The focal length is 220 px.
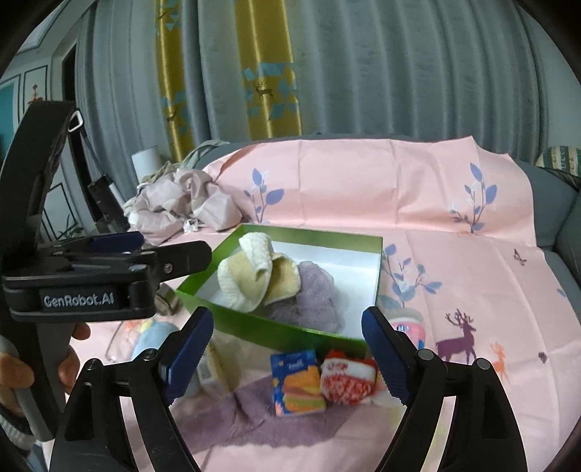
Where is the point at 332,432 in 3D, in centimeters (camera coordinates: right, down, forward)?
(4.6, 19.3, 17.4)

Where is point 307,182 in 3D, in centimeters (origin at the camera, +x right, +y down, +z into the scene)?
(4.9, -16.8, 55.1)

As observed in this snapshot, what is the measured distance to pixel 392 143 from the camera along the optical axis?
0.497m

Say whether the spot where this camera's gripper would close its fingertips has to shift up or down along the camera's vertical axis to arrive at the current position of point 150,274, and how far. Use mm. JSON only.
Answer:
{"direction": "up", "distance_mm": 27}

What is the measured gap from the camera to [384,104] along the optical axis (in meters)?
0.735

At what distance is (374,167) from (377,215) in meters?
0.121

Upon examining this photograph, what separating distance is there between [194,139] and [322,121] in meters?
0.609

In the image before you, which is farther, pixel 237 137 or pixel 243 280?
pixel 237 137

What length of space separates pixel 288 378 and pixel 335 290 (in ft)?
0.598

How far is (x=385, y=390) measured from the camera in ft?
0.557

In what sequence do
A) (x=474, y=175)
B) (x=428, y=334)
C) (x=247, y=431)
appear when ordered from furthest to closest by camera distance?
(x=474, y=175), (x=428, y=334), (x=247, y=431)

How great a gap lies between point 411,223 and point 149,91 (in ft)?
4.727

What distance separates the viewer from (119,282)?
0.068 m

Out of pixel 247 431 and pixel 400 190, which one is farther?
pixel 400 190

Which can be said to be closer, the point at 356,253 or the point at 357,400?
the point at 357,400

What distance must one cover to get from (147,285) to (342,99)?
1.003m

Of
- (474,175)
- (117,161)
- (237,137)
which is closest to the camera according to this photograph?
(474,175)

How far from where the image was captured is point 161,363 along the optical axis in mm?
65

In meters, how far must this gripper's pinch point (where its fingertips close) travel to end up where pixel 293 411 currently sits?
0.134

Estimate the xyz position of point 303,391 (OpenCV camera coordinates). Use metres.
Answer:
(0.015, 0.145, 0.195)

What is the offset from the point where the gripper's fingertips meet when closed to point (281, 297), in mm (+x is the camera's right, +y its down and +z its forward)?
(-9, 25, 146)

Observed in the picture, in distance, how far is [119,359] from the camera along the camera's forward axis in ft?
0.855

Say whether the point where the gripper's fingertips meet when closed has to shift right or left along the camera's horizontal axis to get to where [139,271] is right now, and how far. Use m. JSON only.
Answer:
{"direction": "left", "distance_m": 0.054}

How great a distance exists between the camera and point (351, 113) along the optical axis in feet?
2.655

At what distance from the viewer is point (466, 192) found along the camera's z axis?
16.27 inches

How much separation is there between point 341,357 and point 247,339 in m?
0.140

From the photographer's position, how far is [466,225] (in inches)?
17.22
